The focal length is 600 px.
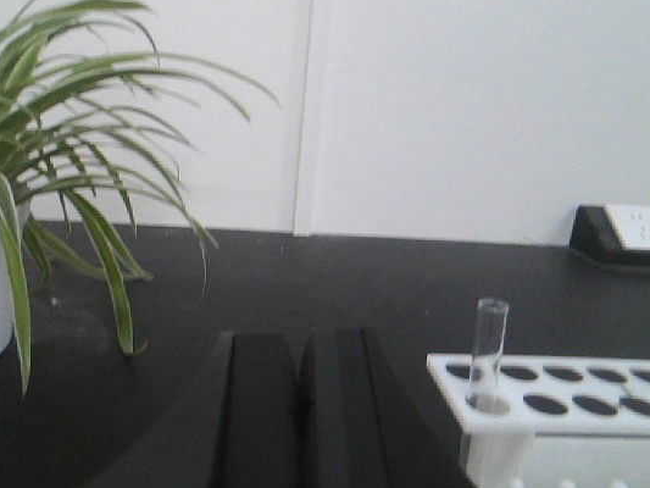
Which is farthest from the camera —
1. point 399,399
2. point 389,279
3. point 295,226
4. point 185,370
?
point 295,226

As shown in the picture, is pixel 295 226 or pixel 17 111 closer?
pixel 17 111

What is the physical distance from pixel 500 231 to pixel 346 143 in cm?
29.0

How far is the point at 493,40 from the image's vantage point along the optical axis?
87.7cm

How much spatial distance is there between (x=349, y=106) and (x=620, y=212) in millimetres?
456

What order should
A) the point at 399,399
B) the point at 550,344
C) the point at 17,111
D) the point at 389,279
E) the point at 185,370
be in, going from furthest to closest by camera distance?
the point at 389,279 → the point at 550,344 → the point at 185,370 → the point at 17,111 → the point at 399,399

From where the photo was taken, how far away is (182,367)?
0.522m

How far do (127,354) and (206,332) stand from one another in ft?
0.267

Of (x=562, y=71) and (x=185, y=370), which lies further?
(x=562, y=71)

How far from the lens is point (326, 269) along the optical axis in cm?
78.2

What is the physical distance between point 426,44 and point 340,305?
419 millimetres

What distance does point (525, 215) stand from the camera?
0.973 metres

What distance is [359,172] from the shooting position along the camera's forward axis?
0.911m

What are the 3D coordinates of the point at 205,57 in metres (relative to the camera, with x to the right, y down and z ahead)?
(-0.166, -0.258, 0.822)

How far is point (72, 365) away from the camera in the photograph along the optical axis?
507mm

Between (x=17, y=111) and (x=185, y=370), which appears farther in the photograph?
(x=185, y=370)

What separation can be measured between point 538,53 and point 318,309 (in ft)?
1.721

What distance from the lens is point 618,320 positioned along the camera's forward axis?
2.376 feet

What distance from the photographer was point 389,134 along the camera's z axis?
0.899m

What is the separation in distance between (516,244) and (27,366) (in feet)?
2.630

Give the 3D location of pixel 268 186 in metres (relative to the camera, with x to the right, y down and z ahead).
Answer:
(-0.084, -0.086, 0.897)

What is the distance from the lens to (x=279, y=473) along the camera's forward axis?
8.0 centimetres

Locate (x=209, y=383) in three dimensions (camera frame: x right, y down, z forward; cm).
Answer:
(-1.9, 2.2, 9.6)
